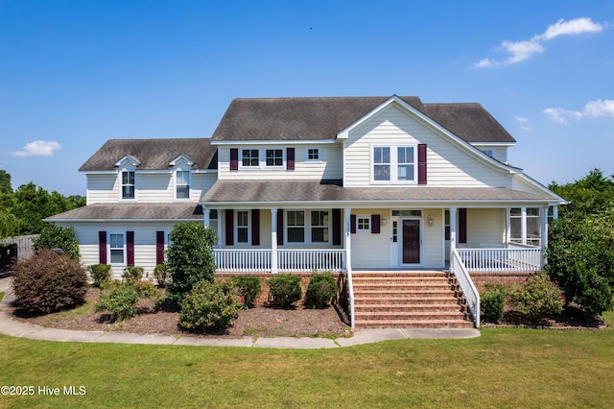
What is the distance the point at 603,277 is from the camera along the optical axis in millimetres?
12125

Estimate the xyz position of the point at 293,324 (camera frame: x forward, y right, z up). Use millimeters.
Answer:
(11883, -467, -4012)

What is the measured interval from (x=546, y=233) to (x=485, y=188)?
296cm

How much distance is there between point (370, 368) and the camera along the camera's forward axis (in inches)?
335

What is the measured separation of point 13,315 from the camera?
525 inches

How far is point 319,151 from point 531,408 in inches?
523

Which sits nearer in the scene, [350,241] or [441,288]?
[441,288]

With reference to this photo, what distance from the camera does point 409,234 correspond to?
16.1 metres

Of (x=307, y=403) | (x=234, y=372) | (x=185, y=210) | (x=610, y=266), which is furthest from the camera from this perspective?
(x=185, y=210)

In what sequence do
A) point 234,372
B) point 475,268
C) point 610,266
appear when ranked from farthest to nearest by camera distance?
point 475,268, point 610,266, point 234,372

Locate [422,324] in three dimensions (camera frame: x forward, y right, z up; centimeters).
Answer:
(1180, 385, -398)

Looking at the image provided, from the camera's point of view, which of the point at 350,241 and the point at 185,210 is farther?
the point at 185,210

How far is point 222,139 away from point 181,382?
1226 cm

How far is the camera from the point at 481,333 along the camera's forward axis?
11.1 m

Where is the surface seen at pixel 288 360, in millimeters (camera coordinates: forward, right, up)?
(8992, -475, -3962)

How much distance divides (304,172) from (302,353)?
9.96 m

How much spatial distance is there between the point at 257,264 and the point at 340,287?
3.75 meters

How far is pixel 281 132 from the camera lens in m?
18.0

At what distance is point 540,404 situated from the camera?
6871mm

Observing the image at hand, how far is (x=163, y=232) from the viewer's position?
733 inches

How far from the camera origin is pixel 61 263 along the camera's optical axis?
1376cm

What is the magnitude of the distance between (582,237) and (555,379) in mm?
9135

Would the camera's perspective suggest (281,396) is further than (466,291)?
No
